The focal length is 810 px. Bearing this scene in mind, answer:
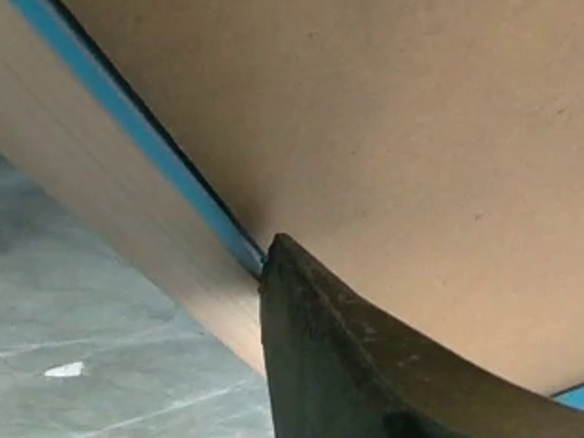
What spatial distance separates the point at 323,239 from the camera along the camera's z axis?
0.571 ft

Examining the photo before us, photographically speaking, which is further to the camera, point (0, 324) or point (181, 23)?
point (0, 324)

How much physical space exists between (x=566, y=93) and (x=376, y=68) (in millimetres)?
42

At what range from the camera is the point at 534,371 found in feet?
0.927

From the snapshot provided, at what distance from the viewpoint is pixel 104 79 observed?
0.115 m

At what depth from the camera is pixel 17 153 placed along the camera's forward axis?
0.119 m

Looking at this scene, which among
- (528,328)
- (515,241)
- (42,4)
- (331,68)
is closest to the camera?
(42,4)

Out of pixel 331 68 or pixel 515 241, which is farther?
pixel 515 241

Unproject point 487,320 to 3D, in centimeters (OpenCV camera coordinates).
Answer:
(5.2, 2.7, 23.6)

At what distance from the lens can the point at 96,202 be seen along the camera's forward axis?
13.4 centimetres

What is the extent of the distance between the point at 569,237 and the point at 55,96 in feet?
0.456

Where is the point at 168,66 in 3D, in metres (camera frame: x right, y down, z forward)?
(-0.018, -0.022, 0.117)

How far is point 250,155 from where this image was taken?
142 millimetres

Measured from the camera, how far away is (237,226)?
0.529 ft

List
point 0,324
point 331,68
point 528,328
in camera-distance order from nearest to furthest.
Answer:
point 331,68, point 0,324, point 528,328

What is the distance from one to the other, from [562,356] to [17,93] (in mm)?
219

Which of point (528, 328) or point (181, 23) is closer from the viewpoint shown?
point (181, 23)

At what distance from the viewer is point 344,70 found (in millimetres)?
131

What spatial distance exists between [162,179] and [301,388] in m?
0.045

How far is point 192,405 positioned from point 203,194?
0.118 meters

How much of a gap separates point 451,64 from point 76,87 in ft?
0.206

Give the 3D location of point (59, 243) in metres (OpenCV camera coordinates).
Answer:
(-0.045, 0.005, 0.154)

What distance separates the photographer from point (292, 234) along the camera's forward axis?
0.169 metres
